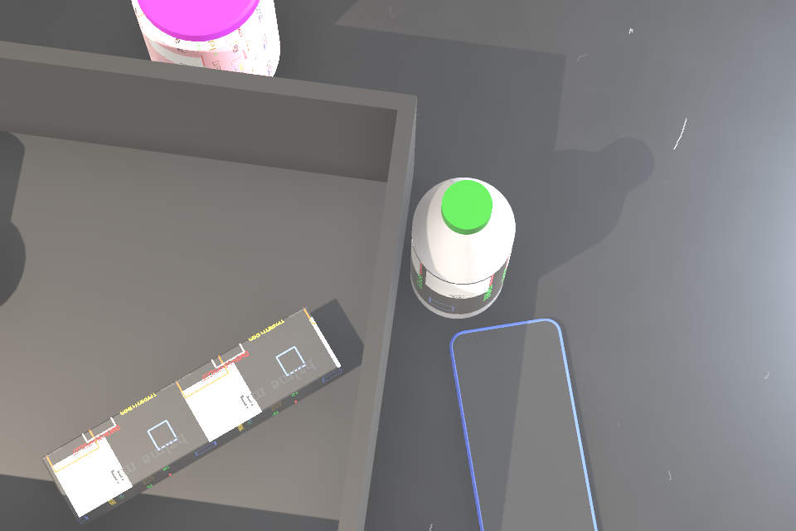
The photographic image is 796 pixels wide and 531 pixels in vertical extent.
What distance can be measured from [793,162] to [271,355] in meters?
0.379

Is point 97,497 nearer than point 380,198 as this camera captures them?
Yes

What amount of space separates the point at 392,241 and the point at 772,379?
1.012 ft

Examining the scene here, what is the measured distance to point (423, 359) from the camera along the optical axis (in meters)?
1.387

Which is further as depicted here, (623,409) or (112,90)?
(623,409)

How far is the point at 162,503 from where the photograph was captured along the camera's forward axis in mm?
1362

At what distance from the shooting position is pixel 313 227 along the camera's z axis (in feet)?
4.606

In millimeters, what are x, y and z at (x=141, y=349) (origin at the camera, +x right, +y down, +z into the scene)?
(-170, 56, 1385)

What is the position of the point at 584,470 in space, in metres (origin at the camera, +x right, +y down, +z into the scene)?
(0.121, 0.134, 1.363)

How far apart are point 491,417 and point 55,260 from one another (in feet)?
1.013

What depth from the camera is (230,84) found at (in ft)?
4.106

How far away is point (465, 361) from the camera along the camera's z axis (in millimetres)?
1379

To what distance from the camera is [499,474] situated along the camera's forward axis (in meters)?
1.362

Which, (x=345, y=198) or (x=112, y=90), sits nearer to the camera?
(x=112, y=90)

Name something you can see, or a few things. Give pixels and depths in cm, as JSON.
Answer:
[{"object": "box", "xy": [192, 416], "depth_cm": 133.5}]

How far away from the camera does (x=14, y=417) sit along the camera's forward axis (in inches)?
54.09

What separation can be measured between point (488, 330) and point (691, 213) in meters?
0.161

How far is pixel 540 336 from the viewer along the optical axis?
1.383 metres
